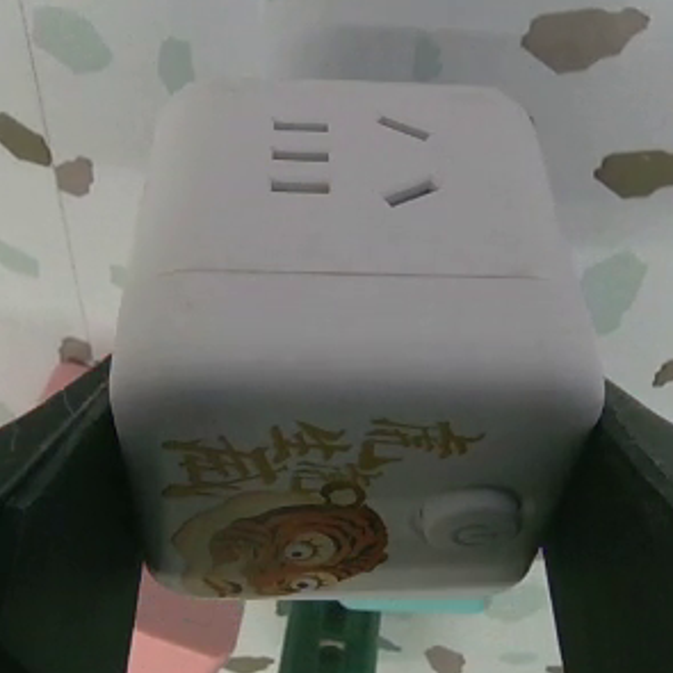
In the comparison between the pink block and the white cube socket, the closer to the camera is the white cube socket.
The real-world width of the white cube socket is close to 5.5 cm.
